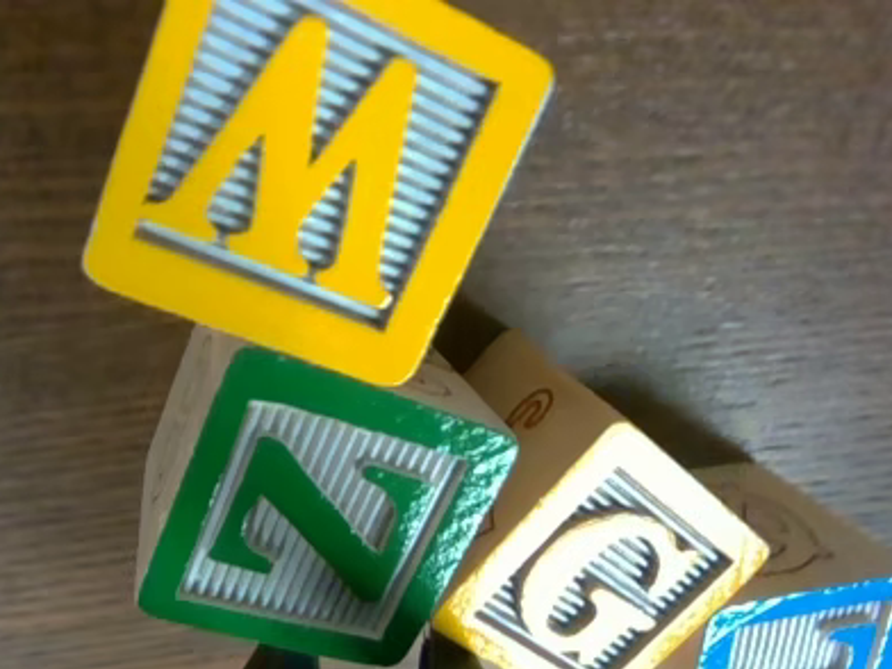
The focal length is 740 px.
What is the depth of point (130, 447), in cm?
9.8
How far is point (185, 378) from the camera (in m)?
0.087
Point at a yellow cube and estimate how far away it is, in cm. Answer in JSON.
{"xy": [331, 121], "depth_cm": 5.9}
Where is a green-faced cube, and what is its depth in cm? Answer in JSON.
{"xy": [321, 485], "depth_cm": 7.1}
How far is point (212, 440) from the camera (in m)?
0.068
